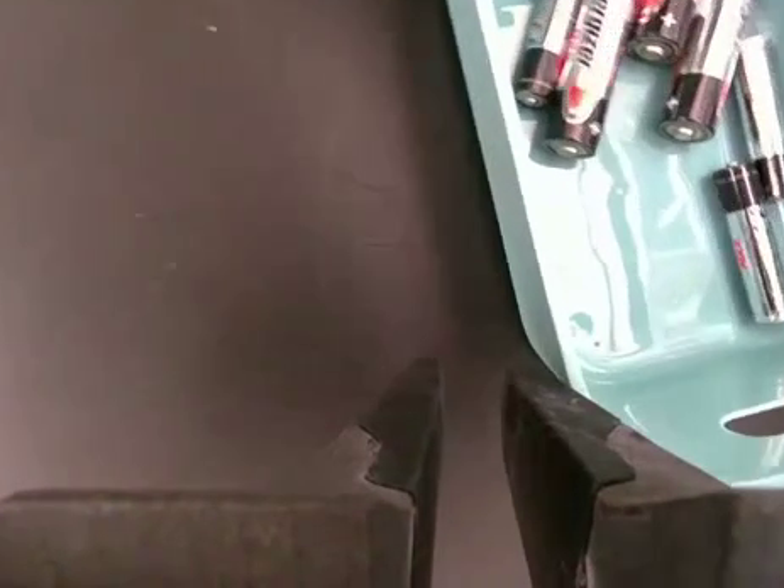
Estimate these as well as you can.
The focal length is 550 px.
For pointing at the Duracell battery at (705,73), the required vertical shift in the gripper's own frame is up.
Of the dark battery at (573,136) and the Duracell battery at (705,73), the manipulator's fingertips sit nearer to the dark battery.
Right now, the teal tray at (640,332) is 6.4 cm from the gripper tips.
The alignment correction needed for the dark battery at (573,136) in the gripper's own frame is 2.9 cm to the right and 4.2 cm up.
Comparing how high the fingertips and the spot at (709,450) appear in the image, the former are higher.
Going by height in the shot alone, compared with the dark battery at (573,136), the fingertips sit lower.
